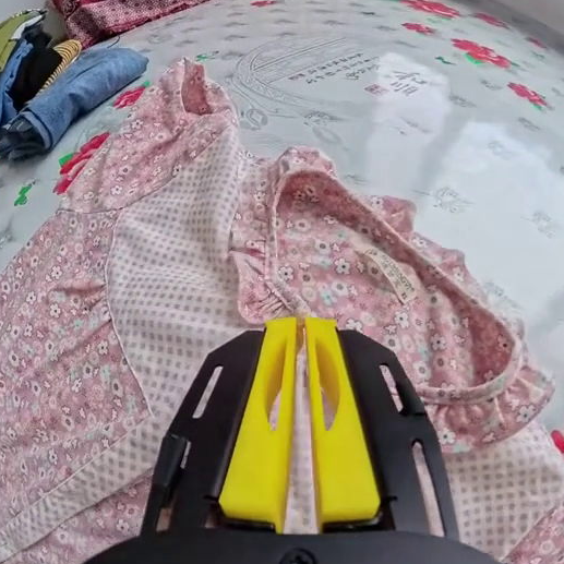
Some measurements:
Looking at pixel (30, 235) and pixel (232, 501), the camera sits closer to pixel (232, 501).
Looking at pixel (410, 251) and pixel (505, 494), the camera sits closer to pixel (505, 494).
Looking at pixel (311, 58) and pixel (62, 179), the camera sits closer to pixel (62, 179).
As the crow flies, pixel (311, 58) to pixel (232, 501) is 52.9 cm.
The scene depth at pixel (405, 358) is 18.1 cm.
